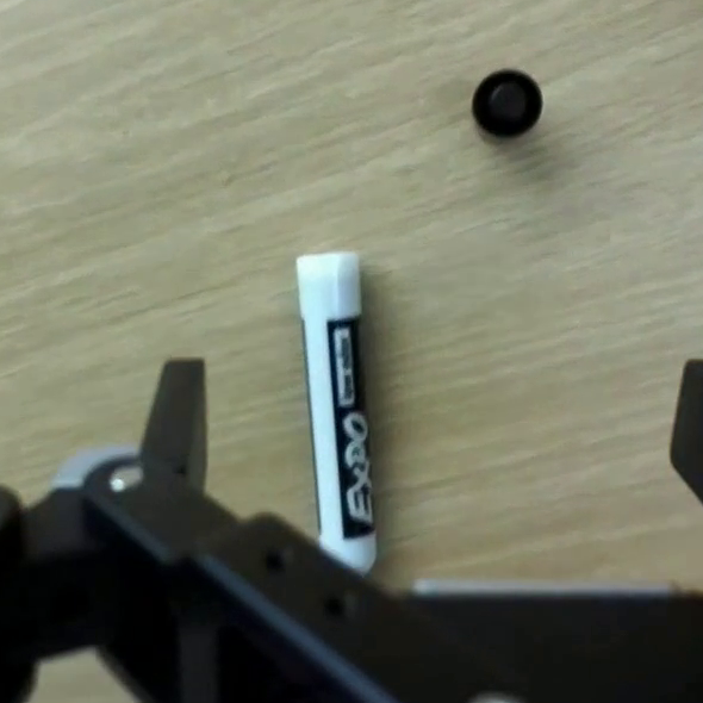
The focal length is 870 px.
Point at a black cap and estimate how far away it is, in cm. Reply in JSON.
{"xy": [508, 97], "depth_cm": 23.4}
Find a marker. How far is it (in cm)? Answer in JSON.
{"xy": [328, 269], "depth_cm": 25.4}
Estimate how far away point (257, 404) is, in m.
0.276
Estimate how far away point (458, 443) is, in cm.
26.7
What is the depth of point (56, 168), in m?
0.282
